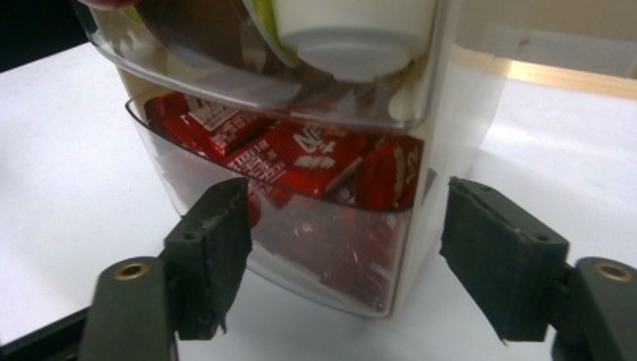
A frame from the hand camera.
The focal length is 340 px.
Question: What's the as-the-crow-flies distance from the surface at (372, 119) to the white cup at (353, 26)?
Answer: 2.2 cm.

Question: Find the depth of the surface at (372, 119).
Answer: 8.0 cm.

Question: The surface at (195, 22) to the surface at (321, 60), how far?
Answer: 3.0 cm.

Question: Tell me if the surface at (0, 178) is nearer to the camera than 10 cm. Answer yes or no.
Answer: No.

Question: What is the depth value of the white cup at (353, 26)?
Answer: 6.6 cm.

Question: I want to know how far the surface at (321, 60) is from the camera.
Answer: 7.8 cm.

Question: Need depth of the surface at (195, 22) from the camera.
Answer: 7.7 cm.

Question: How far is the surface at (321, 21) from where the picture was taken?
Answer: 6.8 cm.

